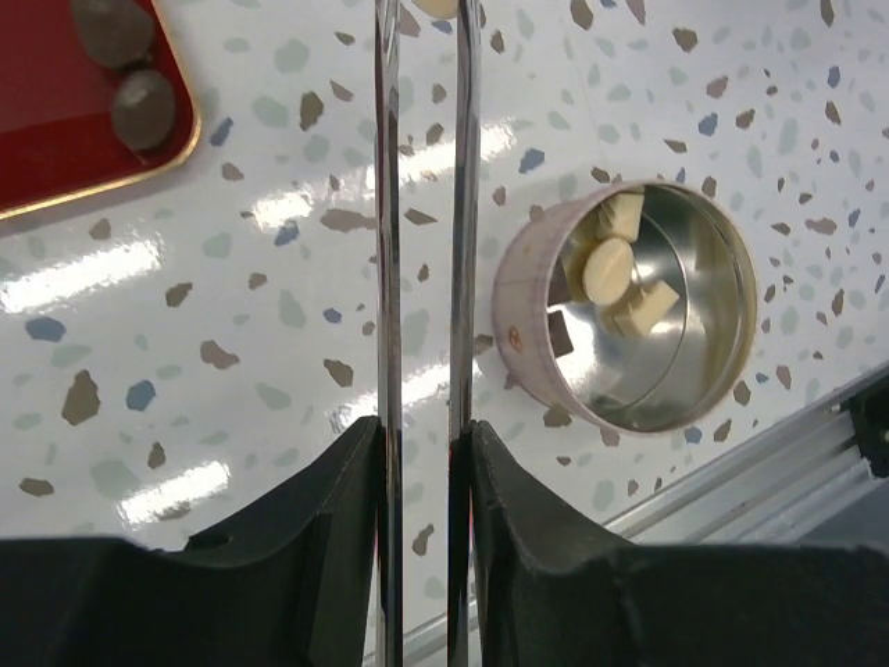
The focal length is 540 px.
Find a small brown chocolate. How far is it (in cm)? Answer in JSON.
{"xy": [143, 110], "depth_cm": 24.0}
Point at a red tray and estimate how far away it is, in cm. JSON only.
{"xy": [63, 153], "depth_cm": 24.7}
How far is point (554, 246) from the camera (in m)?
0.264
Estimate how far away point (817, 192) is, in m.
0.393
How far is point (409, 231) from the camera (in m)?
0.302
